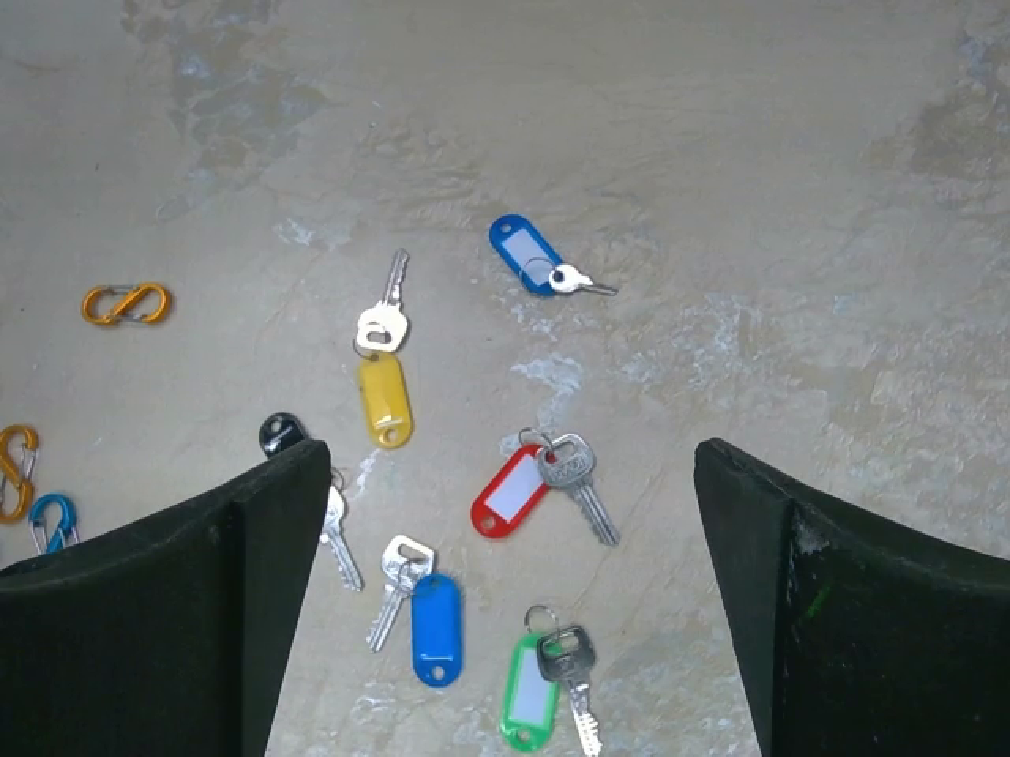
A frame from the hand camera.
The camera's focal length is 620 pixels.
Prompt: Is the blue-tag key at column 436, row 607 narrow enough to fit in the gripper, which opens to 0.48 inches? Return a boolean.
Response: false

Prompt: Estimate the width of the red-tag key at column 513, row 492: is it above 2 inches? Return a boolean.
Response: false

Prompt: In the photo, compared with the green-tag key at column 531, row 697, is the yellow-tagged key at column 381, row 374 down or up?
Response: up

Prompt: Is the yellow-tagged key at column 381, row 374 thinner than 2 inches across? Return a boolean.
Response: true

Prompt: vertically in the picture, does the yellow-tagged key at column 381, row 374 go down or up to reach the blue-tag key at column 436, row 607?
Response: down

